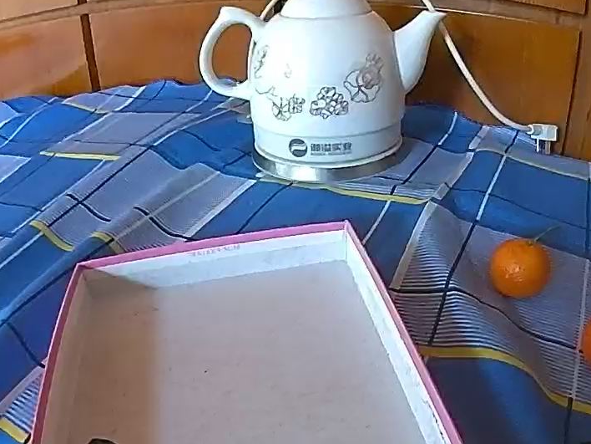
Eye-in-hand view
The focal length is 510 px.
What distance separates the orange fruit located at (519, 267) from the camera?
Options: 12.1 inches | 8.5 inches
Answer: 12.1 inches
